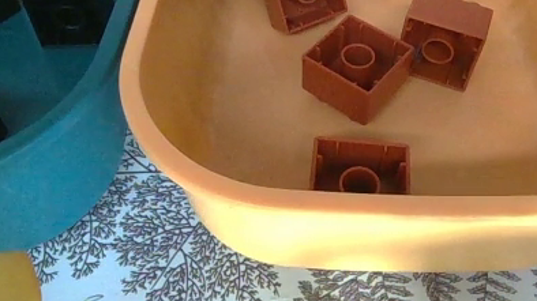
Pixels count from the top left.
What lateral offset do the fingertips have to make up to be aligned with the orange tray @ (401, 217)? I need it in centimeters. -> For the orange tray @ (401, 217): 2 cm right.
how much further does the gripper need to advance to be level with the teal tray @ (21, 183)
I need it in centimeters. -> 5 cm in the pointing direction.
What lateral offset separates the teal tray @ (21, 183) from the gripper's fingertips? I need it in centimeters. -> 7 cm left, roughly.
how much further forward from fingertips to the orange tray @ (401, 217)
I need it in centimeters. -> Roughly 2 cm ahead of the tips.
